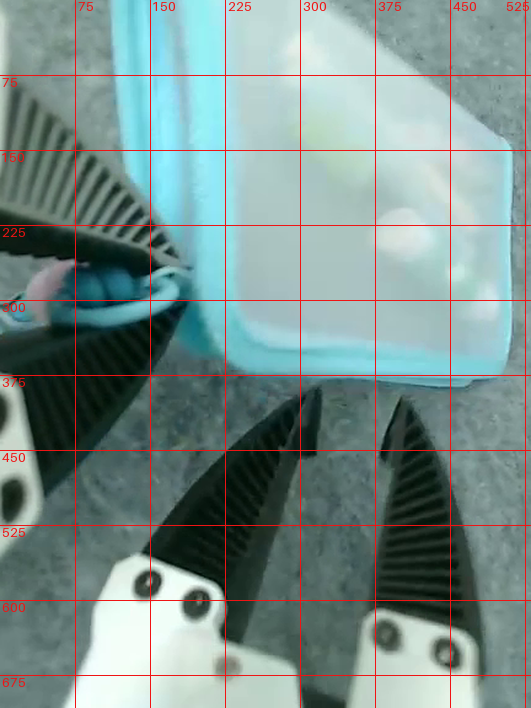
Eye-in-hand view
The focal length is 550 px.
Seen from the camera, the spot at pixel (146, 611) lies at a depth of 0.11 m.
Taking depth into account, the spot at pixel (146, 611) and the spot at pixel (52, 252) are 0.07 m apart.
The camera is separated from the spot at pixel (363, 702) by 0.11 m.
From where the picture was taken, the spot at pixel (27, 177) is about 0.08 m away.
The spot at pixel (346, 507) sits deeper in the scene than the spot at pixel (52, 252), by 0.14 m.
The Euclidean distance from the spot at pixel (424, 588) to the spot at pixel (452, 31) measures 0.28 m.
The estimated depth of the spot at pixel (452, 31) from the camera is 0.29 m.
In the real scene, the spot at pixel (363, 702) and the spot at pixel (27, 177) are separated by 0.11 m, point to point.
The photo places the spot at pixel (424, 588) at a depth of 0.13 m.
